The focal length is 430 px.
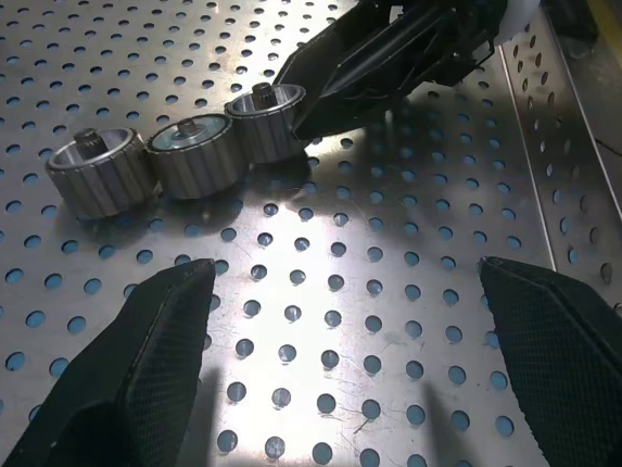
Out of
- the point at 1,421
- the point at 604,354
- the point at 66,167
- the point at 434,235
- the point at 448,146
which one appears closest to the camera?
the point at 604,354

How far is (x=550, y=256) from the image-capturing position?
177 mm

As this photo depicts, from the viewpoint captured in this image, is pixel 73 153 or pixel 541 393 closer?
pixel 541 393

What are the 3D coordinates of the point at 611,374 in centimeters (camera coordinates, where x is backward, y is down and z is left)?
(-6.1, 2.0, -4.4)

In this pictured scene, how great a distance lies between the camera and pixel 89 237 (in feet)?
0.548

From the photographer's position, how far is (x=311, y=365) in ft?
0.477

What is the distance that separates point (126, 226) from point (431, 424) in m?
0.137

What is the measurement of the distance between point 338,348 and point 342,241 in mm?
45

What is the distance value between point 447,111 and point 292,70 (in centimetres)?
8.6

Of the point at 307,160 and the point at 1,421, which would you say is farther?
the point at 307,160

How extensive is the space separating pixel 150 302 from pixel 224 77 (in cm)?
18.4

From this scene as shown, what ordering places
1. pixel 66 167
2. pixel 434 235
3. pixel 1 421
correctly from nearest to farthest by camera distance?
pixel 1 421, pixel 66 167, pixel 434 235

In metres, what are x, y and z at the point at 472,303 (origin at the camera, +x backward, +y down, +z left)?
(-0.164, 0.027, -0.062)

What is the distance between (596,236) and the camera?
0.521 ft

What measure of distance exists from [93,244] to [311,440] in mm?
111

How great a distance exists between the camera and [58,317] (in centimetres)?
14.7

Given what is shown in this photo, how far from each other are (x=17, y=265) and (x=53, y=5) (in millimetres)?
189

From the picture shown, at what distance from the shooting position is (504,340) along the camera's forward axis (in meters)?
0.093

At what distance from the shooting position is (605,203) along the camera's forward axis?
159 millimetres

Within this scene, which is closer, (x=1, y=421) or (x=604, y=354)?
(x=604, y=354)

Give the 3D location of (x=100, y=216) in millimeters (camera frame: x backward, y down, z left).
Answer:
(-161, -7, 82)

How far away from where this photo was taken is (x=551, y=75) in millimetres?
206

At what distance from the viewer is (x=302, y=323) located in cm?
15.4
